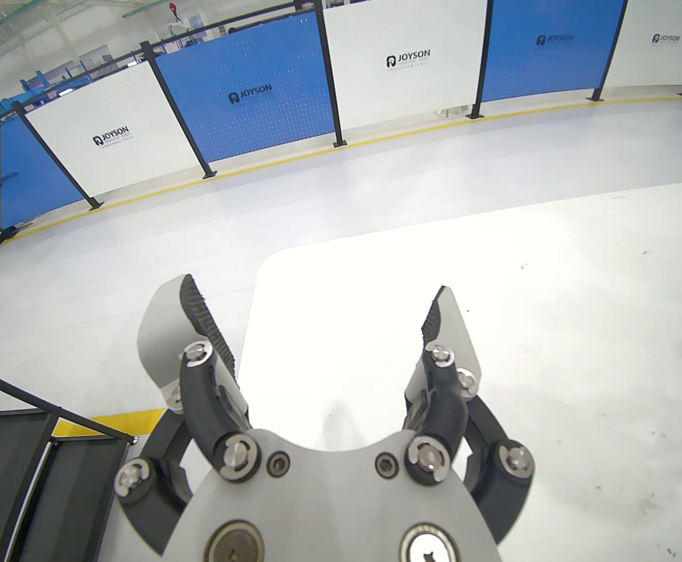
the point at column 106, row 155 distance from lens - 218 centimetres
true distance the point at column 532, row 522 to the point at column 319, row 79 - 289 centimetres
closest between the point at column 353, row 114 and the point at column 532, row 522 - the point at column 532, row 522
